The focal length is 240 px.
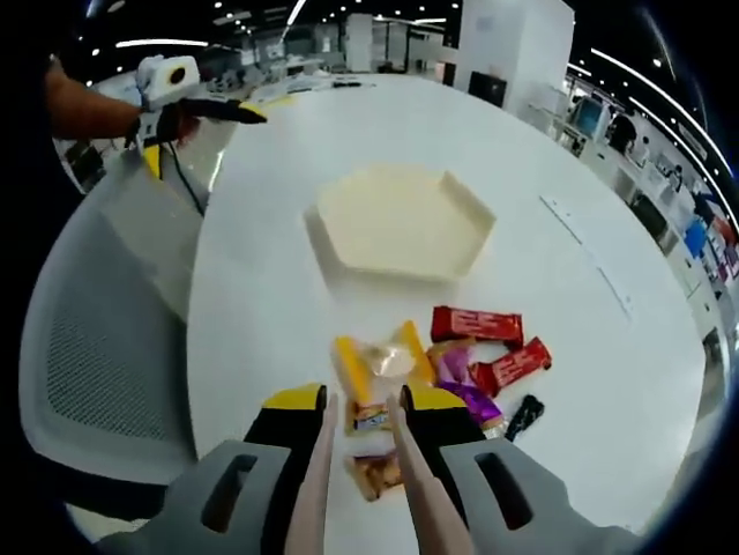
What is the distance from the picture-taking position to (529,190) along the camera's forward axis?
14.94 inches

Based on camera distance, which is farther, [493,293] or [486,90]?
[486,90]

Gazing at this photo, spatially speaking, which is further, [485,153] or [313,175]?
[485,153]

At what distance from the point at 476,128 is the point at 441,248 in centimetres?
57.4

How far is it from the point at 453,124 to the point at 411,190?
0.444m

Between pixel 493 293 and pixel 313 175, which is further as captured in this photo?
pixel 313 175

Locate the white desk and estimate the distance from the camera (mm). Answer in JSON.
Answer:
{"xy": [267, 266], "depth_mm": 255}

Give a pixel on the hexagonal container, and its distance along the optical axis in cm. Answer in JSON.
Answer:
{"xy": [398, 220], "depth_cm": 29.3}

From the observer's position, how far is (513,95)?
1.725 meters

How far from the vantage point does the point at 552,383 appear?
0.575 ft

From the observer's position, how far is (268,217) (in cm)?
30.3

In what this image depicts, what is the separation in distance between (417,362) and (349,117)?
2.103 ft

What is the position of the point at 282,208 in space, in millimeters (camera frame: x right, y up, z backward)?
(-114, 97, -314)

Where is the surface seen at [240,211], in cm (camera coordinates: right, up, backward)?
(-18.1, 9.9, -31.5)

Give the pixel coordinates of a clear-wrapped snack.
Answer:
(375,422)

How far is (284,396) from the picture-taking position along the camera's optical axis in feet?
0.289

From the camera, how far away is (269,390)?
7.04 inches

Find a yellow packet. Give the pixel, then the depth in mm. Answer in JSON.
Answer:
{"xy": [352, 370], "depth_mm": 174}

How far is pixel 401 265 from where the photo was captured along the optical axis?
25.0cm

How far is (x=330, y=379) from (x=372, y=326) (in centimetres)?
6.0

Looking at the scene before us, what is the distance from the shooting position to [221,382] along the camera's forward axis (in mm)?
178
